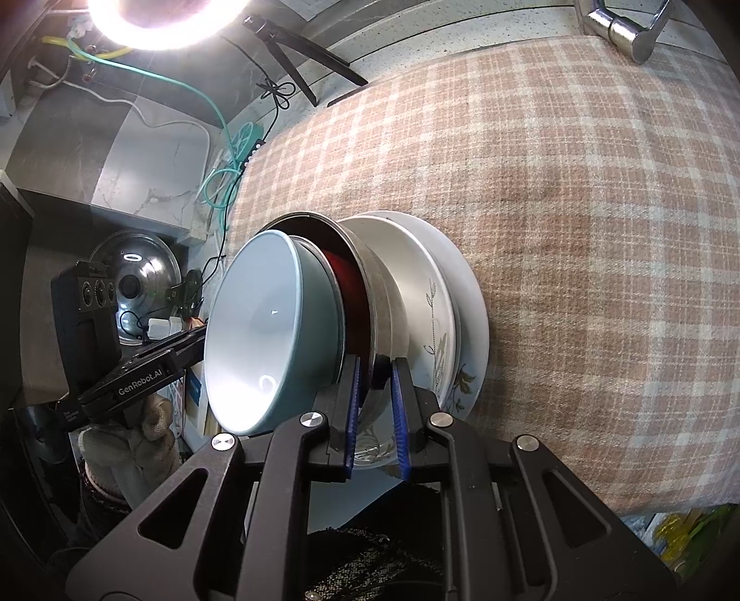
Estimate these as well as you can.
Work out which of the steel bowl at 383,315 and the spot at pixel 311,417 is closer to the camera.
spot at pixel 311,417

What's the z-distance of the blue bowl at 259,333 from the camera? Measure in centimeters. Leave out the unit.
16.1

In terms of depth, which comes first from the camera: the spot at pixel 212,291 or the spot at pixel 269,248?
spot at pixel 269,248

